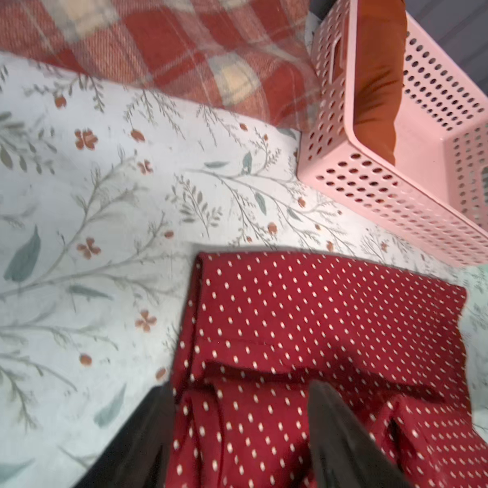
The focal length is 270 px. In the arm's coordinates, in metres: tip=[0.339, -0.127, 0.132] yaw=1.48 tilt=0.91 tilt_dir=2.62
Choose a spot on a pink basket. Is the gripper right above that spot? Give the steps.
Pink basket: at (469, 224)
Where the gripper would land: (158, 370)
Offset right in the picture: about 0.318 m
Offset up in the picture: about 0.134 m
Picture right, in the arm's axes = (cos(yaw), sin(yaw)) = (cos(1.48), sin(1.48)) = (0.091, 0.996)
Picture up, in the arm's axes = (-sin(yaw), cos(yaw)) = (-0.996, 0.091)
Move = offset right * picture right + offset up * picture up = 0.318 * (0.091, 0.996) + 0.134 * (-0.996, 0.091) = (-0.105, 0.329) m
Target = tip + move = (0.339, -0.127) + (-0.105, 0.329) = (0.234, 0.202) m
Distance to move = sqrt((-0.105)^2 + 0.329^2) = 0.345 m
Lined up (within 0.02 m)? 0.345 >= 0.02, so no
